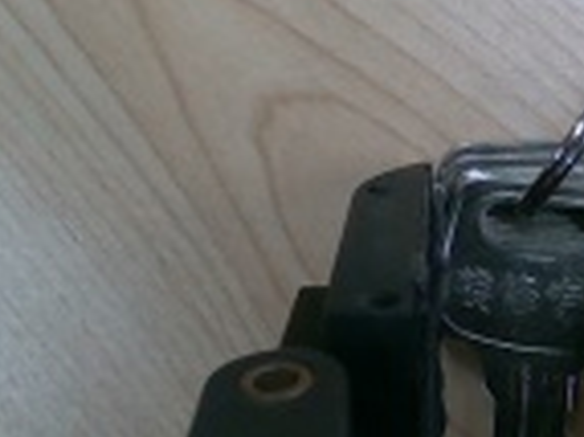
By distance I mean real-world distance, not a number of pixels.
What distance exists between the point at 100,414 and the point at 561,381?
6.3 cm

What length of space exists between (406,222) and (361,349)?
0.01 meters

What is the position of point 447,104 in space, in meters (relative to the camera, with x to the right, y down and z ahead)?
(0.020, -0.015, 0.111)

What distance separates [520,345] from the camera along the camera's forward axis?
0.08m

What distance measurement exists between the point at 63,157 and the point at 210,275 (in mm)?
25

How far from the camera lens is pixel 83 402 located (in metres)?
0.12

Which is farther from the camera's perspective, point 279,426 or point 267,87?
point 267,87

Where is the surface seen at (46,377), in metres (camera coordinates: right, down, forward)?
(-0.030, 0.020, 0.122)

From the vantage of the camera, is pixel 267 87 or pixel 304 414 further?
pixel 267 87

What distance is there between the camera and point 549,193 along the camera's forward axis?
81mm

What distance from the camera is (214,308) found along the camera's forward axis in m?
0.12

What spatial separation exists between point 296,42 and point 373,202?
0.04 m

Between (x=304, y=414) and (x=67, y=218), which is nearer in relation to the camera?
(x=304, y=414)

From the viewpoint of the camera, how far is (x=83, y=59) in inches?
4.78

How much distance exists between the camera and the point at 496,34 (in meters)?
0.11

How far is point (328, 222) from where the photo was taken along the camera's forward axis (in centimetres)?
11.5

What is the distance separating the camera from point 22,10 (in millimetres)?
123

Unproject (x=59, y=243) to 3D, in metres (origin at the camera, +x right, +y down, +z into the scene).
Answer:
(-0.029, 0.003, 0.122)

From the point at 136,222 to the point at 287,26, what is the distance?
0.03m

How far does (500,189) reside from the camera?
0.271 feet
